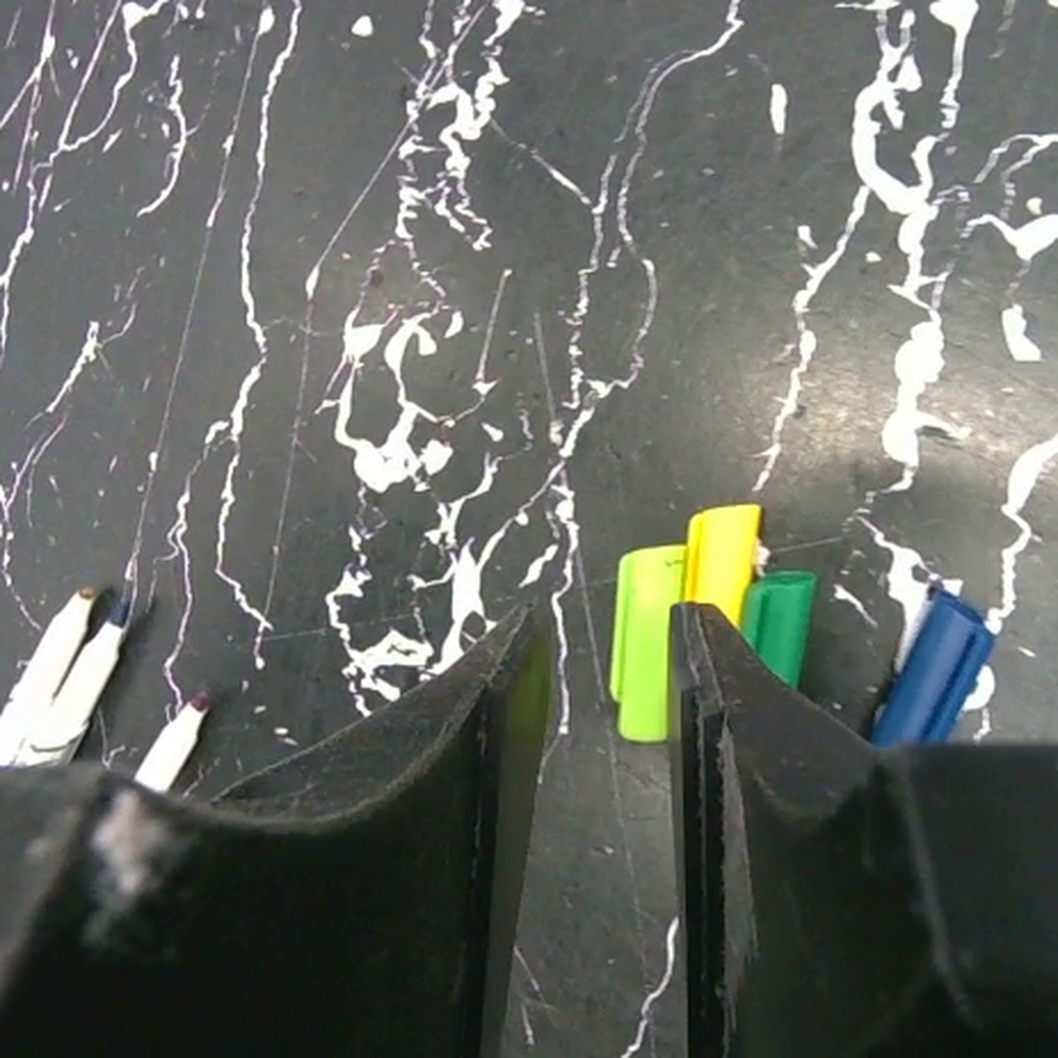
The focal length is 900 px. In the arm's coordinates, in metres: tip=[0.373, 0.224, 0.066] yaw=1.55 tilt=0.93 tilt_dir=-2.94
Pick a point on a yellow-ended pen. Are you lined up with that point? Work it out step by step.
Yellow-ended pen: at (723, 544)
Going straight down, the gripper lands at: (664, 601)
Error right in the picture ≈ 0.013 m
Error up in the picture ≈ 0.012 m
Picture right, in the arm's axes = (cos(yaw), sin(yaw)) = (cos(1.55), sin(1.55)) = (0.021, 1.000)
Picture up, in the arm's axes = (-sin(yaw), cos(yaw)) = (-1.000, 0.021)
Move = error right · picture right + error up · picture up = 0.013 · (0.021, 1.000) + 0.012 · (-1.000, 0.021) = (-0.012, 0.013) m
New position = tip + move = (0.373, 0.224) + (-0.012, 0.013) = (0.361, 0.237) m
Length of the move = √((-0.012)² + 0.013²) = 0.018 m
Lined up (within 0.02 m)? 0.018 < 0.02, so yes
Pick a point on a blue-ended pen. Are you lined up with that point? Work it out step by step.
Blue-ended pen: at (935, 682)
Going straight down, the gripper lands at: (664, 601)
Error right in the picture ≈ 0.054 m
Error up in the picture ≈ -0.014 m
Picture right, in the arm's axes = (cos(yaw), sin(yaw)) = (cos(1.55), sin(1.55)) = (0.021, 1.000)
Picture up, in the arm's axes = (-sin(yaw), cos(yaw)) = (-1.000, 0.021)
Move = error right · picture right + error up · picture up = 0.054 · (0.021, 1.000) + (-0.014) · (-1.000, 0.021) = (0.015, 0.054) m
New position = tip + move = (0.373, 0.224) + (0.015, 0.054) = (0.388, 0.278) m
Length of the move = √(0.015² + 0.054²) = 0.056 m
Lined up (within 0.02 m)? 0.056 ≥ 0.02, so no
